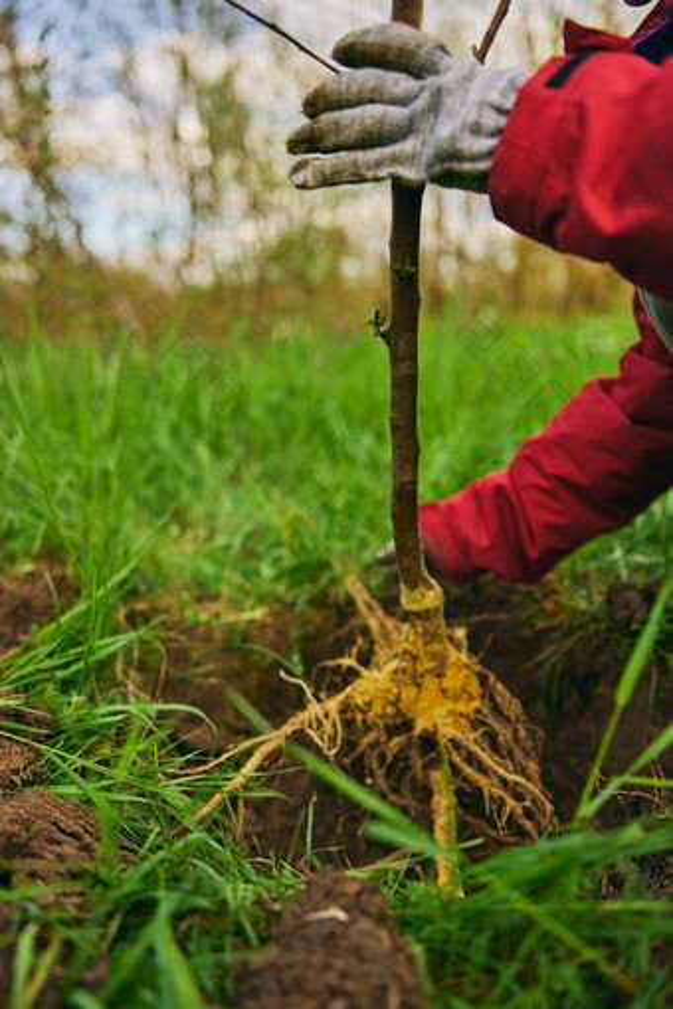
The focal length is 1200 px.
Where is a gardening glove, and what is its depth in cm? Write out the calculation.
Position in the image: (402, 115)
Edges: (289, 137), (515, 97)
Span in the image = sqrt((515 - 289)^2 + (137 - 97)^2) = 230 px
Physical span ≈ 16.8 cm
Depth = focal length * physical span / span in the image = 1200 * 16.8 / 230 = 87.7 cm
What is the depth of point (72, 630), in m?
1.128
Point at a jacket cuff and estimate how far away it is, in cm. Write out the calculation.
Position in the image: (533, 157)
Edges: (523, 234), (549, 60)
Span in the image = sqrt((549 - 523)^2 + (234 - 60)^2) = 176 px
Physical span ≈ 12.5 cm
Depth = focal length * physical span / span in the image = 1200 * 12.5 / 176 = 85.2 cm
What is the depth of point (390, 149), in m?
0.889
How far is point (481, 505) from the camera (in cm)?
125.1
